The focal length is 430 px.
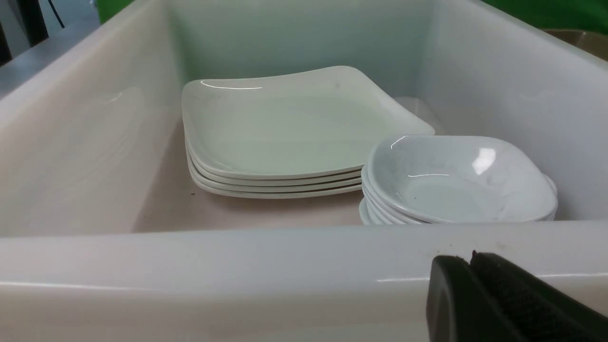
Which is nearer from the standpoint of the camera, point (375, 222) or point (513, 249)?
point (513, 249)

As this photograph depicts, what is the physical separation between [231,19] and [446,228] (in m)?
0.481

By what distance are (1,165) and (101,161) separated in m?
0.107

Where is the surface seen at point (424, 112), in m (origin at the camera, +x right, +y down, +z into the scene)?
(0.156, -0.084, 0.569)

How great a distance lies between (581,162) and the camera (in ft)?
0.997

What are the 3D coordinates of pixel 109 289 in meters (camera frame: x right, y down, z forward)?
(-0.057, 0.033, 0.124)

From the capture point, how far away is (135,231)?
1.221 feet

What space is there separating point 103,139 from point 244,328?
26.7 centimetres

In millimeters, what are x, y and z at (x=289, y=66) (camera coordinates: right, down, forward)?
(-23, -149, 584)

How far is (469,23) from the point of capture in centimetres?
47.3

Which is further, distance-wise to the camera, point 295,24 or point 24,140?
point 295,24

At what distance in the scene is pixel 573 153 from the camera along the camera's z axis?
31.2 cm

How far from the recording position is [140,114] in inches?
16.51

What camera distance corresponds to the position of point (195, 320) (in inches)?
4.99

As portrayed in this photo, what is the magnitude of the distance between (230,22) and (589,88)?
1.336ft

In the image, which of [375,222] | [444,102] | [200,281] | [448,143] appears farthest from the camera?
[444,102]

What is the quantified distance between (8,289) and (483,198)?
30.0 centimetres

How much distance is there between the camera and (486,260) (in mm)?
110

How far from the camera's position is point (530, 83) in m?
0.365

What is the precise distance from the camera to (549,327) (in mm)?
86

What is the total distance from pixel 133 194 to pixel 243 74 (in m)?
0.261

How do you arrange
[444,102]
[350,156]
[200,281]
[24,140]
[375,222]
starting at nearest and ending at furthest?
[200,281] → [24,140] → [375,222] → [350,156] → [444,102]

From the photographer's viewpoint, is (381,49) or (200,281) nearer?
(200,281)
